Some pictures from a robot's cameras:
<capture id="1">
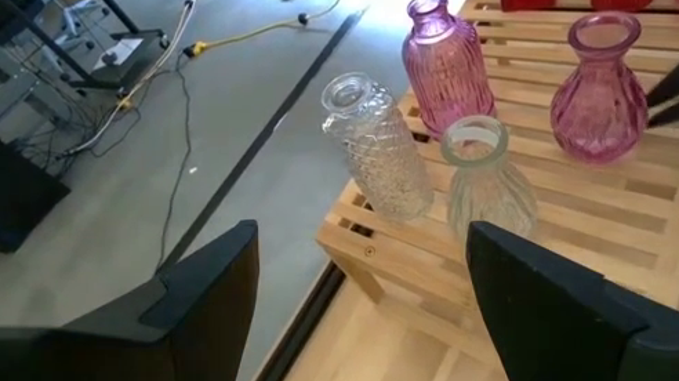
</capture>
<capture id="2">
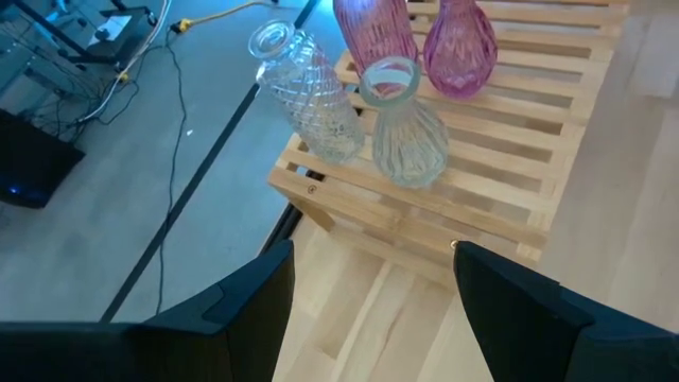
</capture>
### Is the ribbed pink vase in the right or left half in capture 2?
right

